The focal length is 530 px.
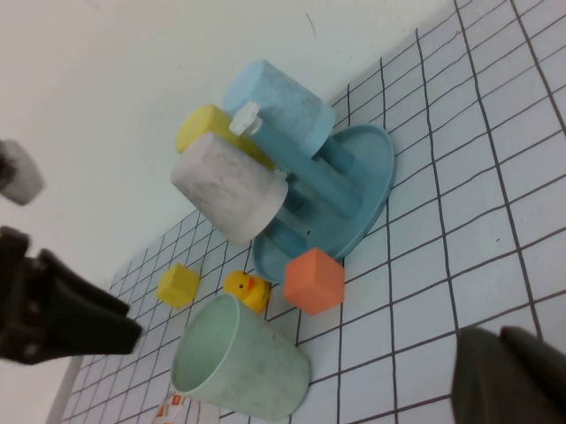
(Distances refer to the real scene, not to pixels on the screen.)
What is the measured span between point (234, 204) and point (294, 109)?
0.303ft

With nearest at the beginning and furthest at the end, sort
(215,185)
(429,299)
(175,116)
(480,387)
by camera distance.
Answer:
1. (480,387)
2. (429,299)
3. (215,185)
4. (175,116)

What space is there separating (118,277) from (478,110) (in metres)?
0.636

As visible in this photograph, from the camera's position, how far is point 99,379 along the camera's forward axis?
2.298 ft

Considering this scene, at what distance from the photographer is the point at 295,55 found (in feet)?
2.008

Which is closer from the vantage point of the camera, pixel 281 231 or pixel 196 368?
pixel 196 368

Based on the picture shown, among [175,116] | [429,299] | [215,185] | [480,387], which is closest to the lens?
[480,387]

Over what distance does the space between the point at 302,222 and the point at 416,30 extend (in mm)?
240

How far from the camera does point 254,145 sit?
18.22 inches

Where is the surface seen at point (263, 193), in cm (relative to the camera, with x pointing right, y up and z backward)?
(-1.0, 2.1, -44.1)

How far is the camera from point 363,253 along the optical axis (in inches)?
17.06

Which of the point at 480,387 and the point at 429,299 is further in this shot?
the point at 429,299

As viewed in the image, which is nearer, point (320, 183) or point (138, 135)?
point (320, 183)

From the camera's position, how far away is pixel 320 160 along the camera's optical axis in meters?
0.483

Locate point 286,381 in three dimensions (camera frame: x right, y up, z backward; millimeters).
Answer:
(8, -117, -383)

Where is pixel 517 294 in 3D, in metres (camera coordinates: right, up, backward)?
(0.140, -0.044, -0.313)

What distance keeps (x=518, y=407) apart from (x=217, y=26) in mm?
580

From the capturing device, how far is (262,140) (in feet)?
1.376

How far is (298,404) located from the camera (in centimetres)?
39.4

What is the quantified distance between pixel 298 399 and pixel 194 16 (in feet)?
1.385

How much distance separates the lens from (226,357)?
34.9cm

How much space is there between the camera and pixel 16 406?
0.913 m

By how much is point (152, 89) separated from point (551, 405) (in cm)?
64.2
